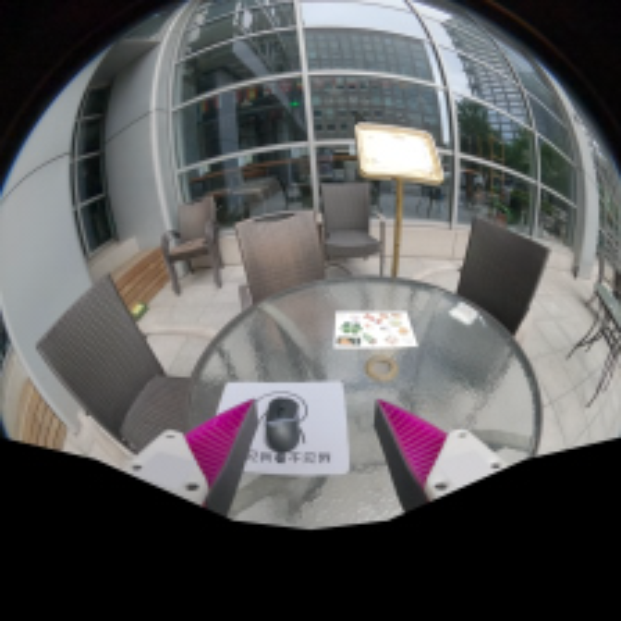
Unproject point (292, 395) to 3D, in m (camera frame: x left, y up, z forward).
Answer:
(0.039, -0.180, 0.489)

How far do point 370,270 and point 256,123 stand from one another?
234.6cm

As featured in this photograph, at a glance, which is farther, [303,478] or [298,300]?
[298,300]

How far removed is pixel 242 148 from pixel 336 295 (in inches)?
110.14

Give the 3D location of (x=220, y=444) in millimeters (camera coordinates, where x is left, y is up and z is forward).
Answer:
(43, -64, 96)

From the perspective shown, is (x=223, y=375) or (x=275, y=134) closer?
(x=223, y=375)

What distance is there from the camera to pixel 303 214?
1417mm

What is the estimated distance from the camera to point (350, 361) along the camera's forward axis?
556mm

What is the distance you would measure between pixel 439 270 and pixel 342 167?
212.0 cm

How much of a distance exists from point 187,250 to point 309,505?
2713mm

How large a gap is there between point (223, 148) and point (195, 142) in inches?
19.01

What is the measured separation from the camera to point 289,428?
0.387 m

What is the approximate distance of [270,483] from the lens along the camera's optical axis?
13.06 inches

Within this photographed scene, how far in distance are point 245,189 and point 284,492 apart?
3.251 m

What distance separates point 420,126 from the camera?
2.017 metres

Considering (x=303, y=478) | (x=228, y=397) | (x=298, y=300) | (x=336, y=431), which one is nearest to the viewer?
(x=303, y=478)

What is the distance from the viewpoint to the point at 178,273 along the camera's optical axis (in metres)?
2.952

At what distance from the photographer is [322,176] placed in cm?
264.0

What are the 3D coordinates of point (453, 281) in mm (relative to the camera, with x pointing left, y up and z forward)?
(-1576, 314, 2348)

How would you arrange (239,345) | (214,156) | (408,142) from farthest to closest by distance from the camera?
(214,156), (408,142), (239,345)

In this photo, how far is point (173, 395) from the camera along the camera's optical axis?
0.894 m

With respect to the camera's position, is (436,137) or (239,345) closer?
(239,345)

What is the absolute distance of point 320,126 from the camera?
86.29 inches
